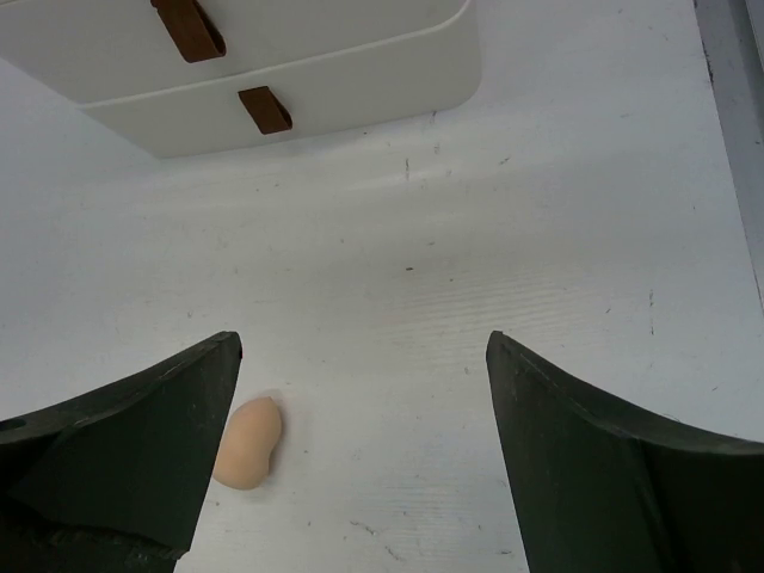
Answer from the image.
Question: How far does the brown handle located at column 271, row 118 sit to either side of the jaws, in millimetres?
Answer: left by 67 millimetres

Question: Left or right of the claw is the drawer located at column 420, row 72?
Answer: right

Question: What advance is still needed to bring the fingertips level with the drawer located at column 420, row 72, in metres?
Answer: 0.192 metres

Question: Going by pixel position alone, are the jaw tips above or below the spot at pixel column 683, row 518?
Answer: above

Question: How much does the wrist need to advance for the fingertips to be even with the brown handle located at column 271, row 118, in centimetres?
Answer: 19.7 centimetres

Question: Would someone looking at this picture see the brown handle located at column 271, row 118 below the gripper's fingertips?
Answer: no

